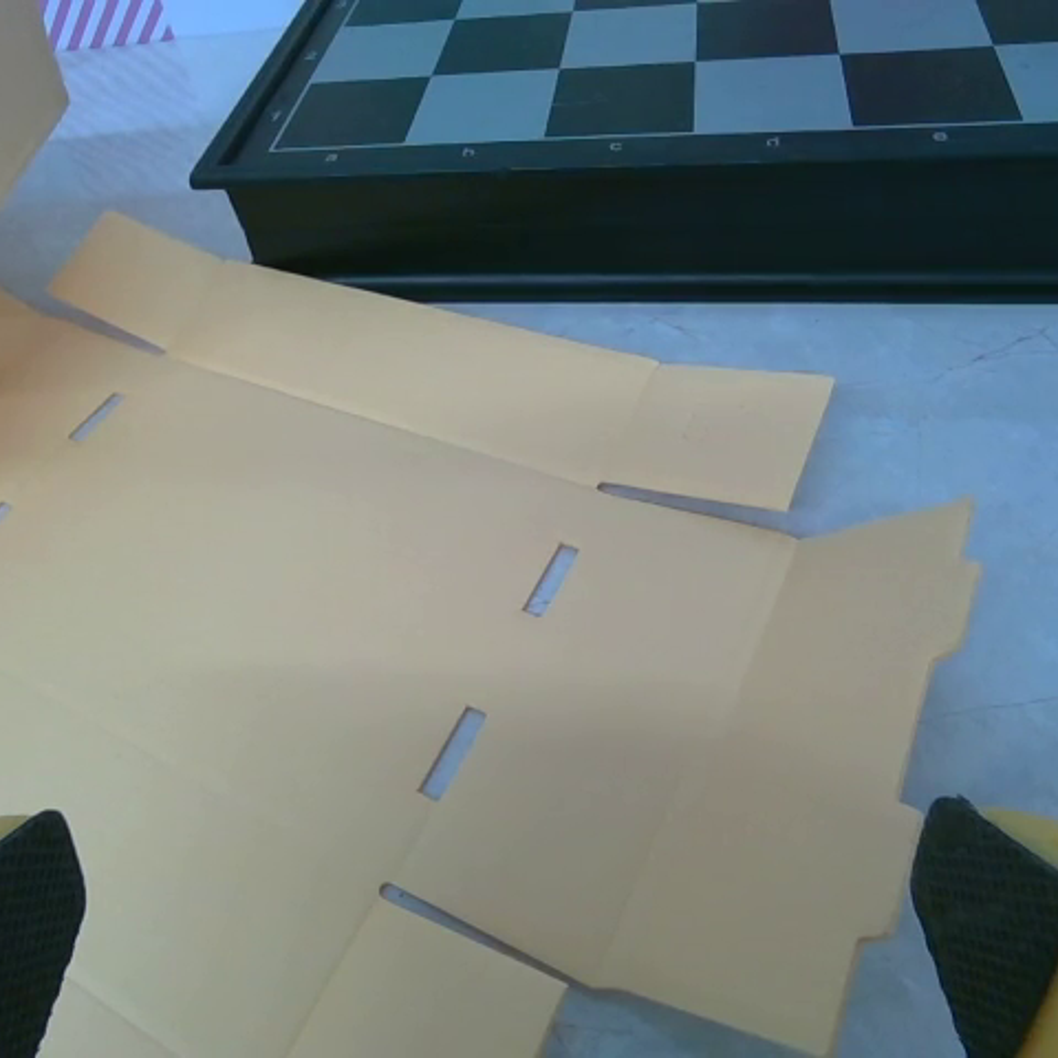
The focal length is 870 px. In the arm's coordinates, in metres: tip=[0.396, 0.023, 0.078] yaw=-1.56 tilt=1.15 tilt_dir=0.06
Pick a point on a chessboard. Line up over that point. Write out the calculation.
Chessboard: pixel (715, 223)
Where the gripper would land: (542, 995)
Gap right in the picture ≈ 0.057 m
Gap up in the picture ≈ 0.180 m
Picture right, in the arm's axes = (cos(yaw), sin(yaw)) = (cos(-1.56), sin(-1.56)) = (0.011, -1.000)
Picture up, in the arm's axes = (-sin(yaw), cos(yaw)) = (1.000, 0.011)
Move = gap right · picture right + gap up · picture up = 0.057 · (0.011, -1.000) + 0.180 · (1.000, 0.011) = (0.181, -0.055) m
New position = tip + move = (0.396, 0.023) + (0.181, -0.055) = (0.577, -0.032) m
Distance to move = √(0.181² + (-0.055)²) = 0.189 m
Already lined up (within 0.02 m)? 0.189 ≥ 0.02, so no
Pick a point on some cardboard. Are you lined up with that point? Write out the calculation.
Cardboard: pixel (296, 552)
Where the gripper would land: (542, 995)
Gap right in the picture ≈ -0.055 m
Gap up in the picture ≈ 0.099 m
Picture right, in the arm's axes = (cos(yaw), sin(yaw)) = (cos(-1.56), sin(-1.56)) = (0.011, -1.000)
Picture up, in the arm's axes = (-sin(yaw), cos(yaw)) = (1.000, 0.011)
Move = gap right · picture right + gap up · picture up = -0.055 · (0.011, -1.000) + 0.099 · (1.000, 0.011) = (0.098, 0.056) m
New position = tip + move = (0.396, 0.023) + (0.098, 0.056) = (0.494, 0.079) m
Distance to move = √(0.098² + 0.056²) = 0.113 m
Lined up (within 0.02 m)? 0.113 ≥ 0.02, so no
